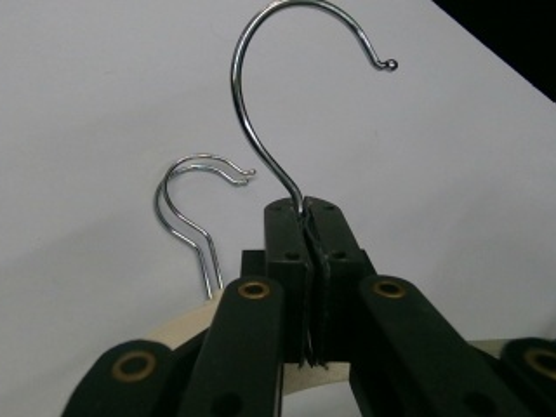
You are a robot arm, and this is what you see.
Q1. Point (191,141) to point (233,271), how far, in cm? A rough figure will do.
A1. 8 cm

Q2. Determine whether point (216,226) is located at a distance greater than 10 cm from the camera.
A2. Yes

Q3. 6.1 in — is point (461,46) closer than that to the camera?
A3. No

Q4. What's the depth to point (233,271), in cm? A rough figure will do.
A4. 18 cm

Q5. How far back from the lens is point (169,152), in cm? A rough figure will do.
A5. 21 cm

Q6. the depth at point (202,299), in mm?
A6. 171 mm

